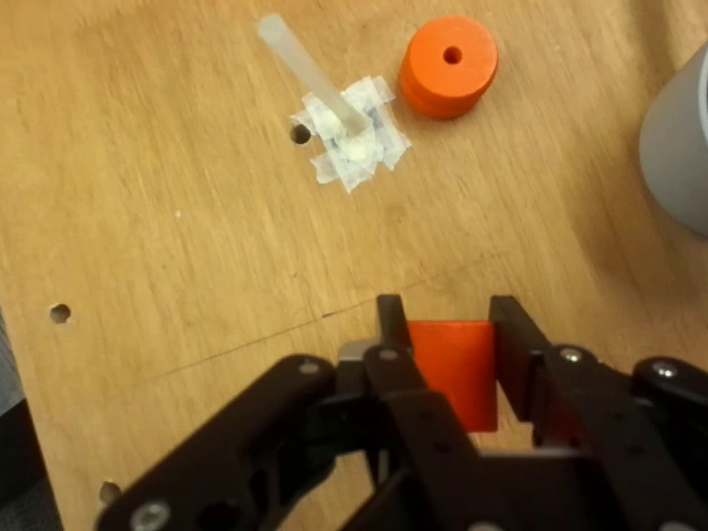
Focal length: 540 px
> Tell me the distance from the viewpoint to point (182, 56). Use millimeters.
Close to 244 millimeters.
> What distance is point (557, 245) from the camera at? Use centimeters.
Close to 23 centimeters.
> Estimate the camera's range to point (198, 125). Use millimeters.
Depth: 241 millimeters.
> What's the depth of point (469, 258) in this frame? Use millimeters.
It's 231 millimeters away.
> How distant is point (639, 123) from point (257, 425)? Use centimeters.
About 21 centimeters, straight-line.
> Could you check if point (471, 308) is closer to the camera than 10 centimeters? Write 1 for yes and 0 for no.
0
